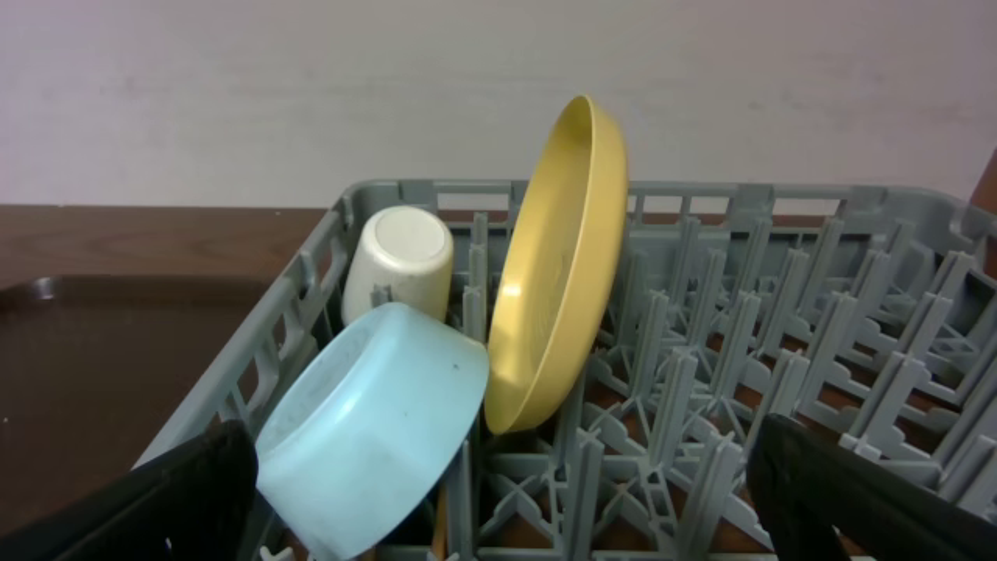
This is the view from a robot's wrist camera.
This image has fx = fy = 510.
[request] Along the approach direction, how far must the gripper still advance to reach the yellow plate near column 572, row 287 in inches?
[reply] The approach-axis offset between the TCP and the yellow plate is 3.9 inches.
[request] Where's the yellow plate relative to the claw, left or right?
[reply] To grasp the yellow plate, the jaws have to slide right.
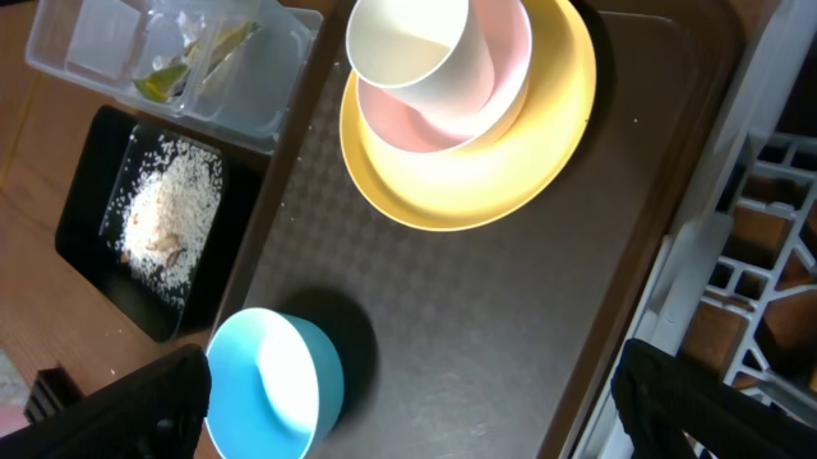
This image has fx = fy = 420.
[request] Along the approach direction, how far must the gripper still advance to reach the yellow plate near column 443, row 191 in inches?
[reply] The approach-axis offset between the TCP and the yellow plate is 8.2 inches.
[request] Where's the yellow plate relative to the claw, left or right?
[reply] To grasp the yellow plate, the jaws have to slide right.
